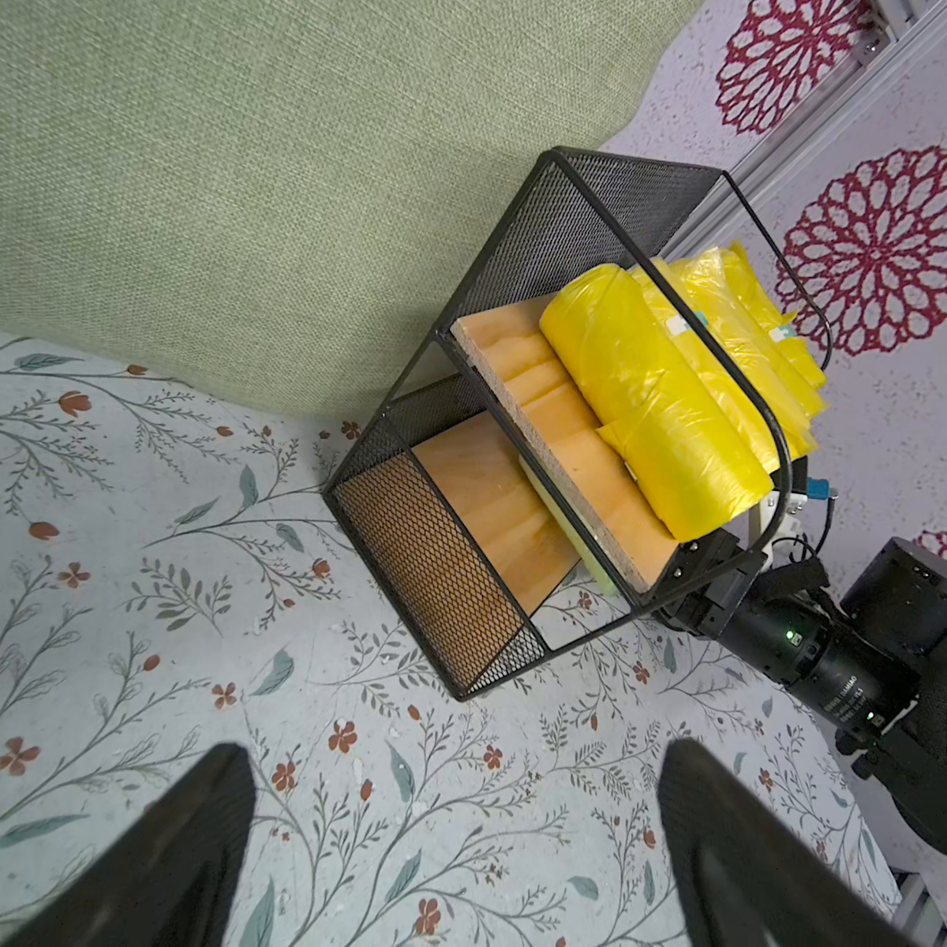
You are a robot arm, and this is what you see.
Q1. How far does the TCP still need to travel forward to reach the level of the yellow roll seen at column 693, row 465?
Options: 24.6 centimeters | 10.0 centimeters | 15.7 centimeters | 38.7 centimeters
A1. 15.7 centimeters

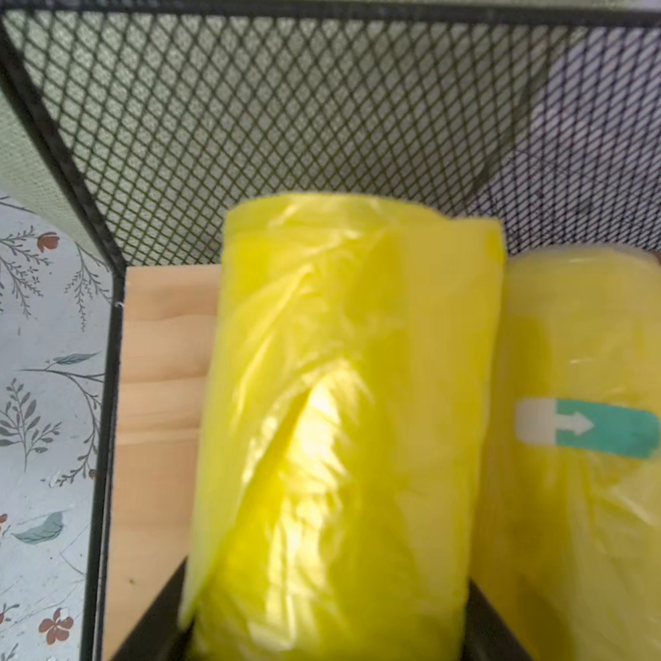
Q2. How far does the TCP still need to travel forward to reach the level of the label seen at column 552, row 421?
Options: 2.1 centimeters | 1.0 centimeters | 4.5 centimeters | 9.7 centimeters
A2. 2.1 centimeters

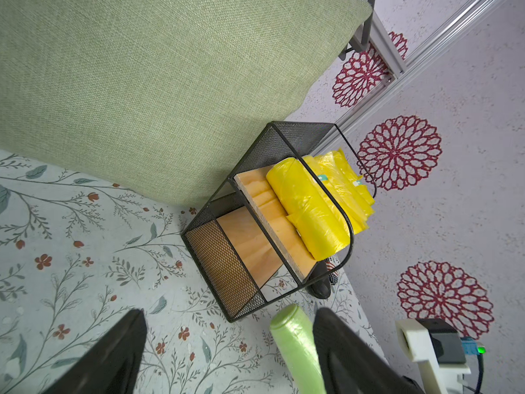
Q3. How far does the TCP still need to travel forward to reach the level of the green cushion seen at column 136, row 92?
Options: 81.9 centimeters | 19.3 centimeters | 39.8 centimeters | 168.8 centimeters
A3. 19.3 centimeters

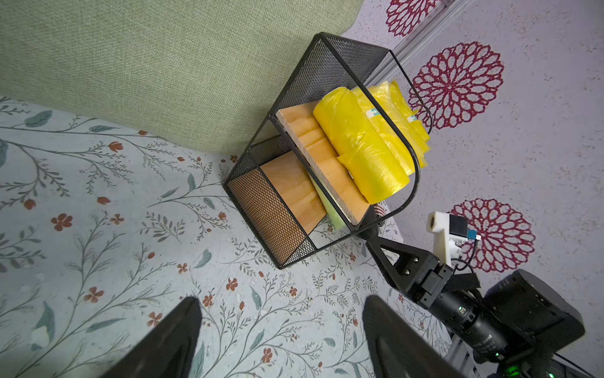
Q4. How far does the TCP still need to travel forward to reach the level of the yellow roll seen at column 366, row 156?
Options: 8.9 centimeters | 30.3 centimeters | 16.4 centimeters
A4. 16.4 centimeters

